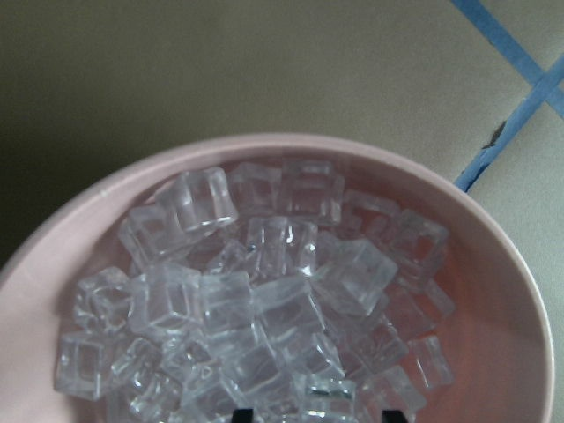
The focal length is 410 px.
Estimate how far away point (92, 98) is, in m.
0.199
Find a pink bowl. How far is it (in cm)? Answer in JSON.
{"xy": [496, 339], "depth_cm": 16.4}
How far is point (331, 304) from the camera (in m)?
0.166
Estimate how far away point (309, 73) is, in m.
0.209
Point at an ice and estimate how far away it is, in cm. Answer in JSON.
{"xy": [312, 187], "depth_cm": 15.8}
